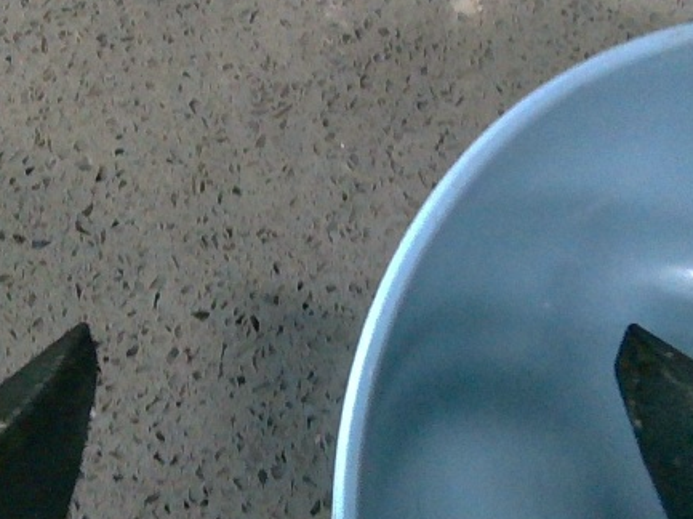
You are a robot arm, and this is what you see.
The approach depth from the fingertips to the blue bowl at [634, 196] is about 2.4 centimeters.
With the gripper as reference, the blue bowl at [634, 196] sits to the right.
